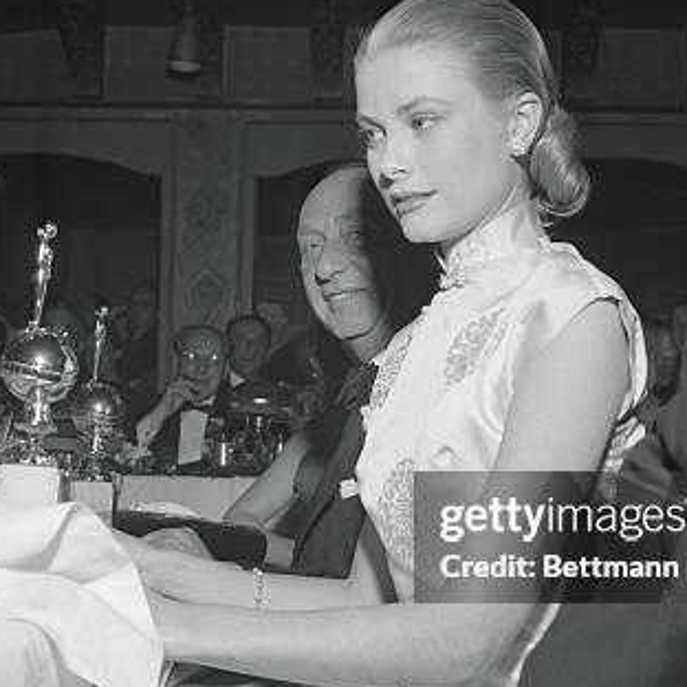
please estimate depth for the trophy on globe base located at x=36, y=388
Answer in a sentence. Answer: The picture puts the trophy on globe base located at x=36, y=388 at a depth of 2.49 m.
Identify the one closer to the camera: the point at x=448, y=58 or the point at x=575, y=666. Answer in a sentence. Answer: Of the point at x=448, y=58 and the point at x=575, y=666, nearest the camera position is the point at x=575, y=666.
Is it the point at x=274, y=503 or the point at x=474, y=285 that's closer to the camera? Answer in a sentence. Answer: Of the point at x=274, y=503 and the point at x=474, y=285, the camera is closer to the point at x=474, y=285.
